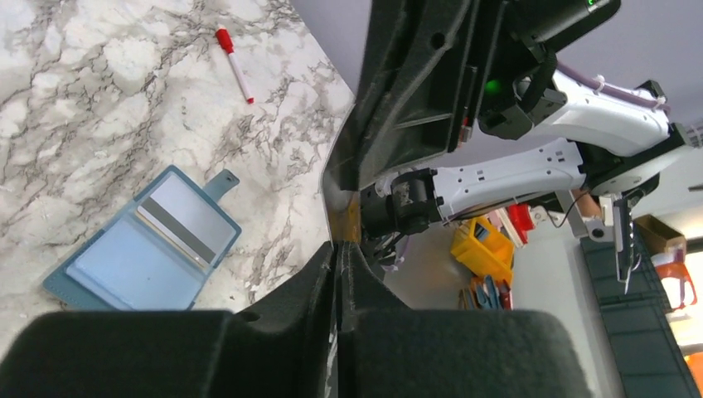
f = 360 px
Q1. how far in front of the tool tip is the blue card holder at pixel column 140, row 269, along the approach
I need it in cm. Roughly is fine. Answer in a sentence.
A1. That'd be 7 centimetres.

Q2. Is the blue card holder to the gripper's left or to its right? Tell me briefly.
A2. Left, that's it.

